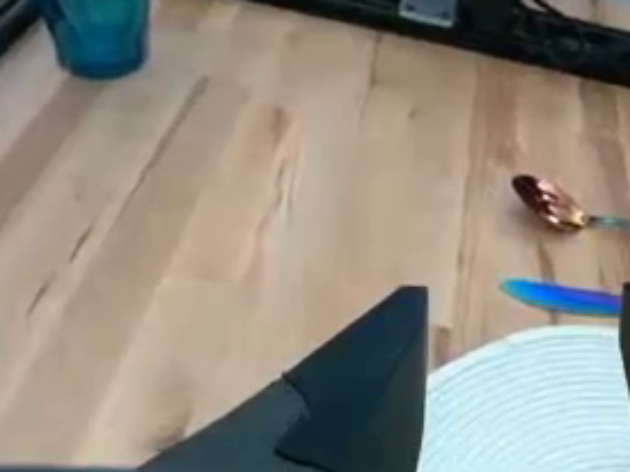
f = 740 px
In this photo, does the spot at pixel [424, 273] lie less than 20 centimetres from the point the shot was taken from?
nope
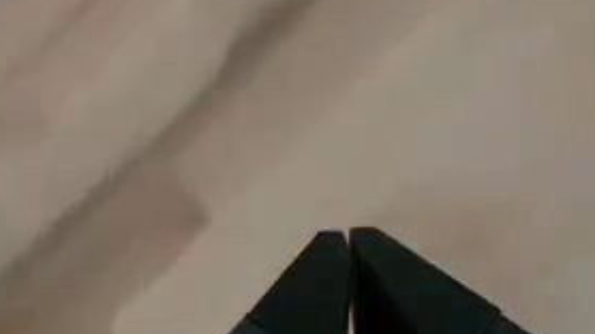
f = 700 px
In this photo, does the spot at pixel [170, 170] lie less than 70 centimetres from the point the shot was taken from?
yep
